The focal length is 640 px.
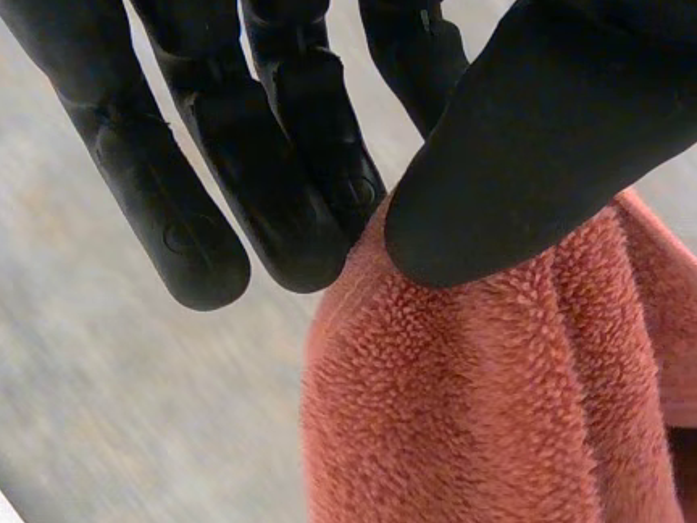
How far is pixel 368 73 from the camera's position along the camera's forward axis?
63.9cm

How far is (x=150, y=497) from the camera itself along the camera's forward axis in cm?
61.1

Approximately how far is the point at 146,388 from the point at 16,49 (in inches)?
13.32

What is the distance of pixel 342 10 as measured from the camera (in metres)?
0.638

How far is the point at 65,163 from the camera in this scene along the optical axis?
612mm

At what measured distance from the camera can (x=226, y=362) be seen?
620 millimetres

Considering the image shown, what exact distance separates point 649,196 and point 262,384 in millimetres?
448

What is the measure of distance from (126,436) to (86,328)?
111mm

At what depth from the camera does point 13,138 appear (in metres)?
0.608

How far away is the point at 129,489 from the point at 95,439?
59 millimetres

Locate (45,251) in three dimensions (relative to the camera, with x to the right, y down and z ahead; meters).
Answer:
(-0.284, -0.009, 0.608)

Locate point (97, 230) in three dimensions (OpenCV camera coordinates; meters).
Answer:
(-0.237, -0.029, 0.613)

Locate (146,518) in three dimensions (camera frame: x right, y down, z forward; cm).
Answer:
(-19.7, 25.1, 61.0)

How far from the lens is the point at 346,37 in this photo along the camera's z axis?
2.092ft

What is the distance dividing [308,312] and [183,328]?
12.2 cm

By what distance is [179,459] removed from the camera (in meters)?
0.614

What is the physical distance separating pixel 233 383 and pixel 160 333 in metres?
0.085

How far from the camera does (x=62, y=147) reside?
0.612 m
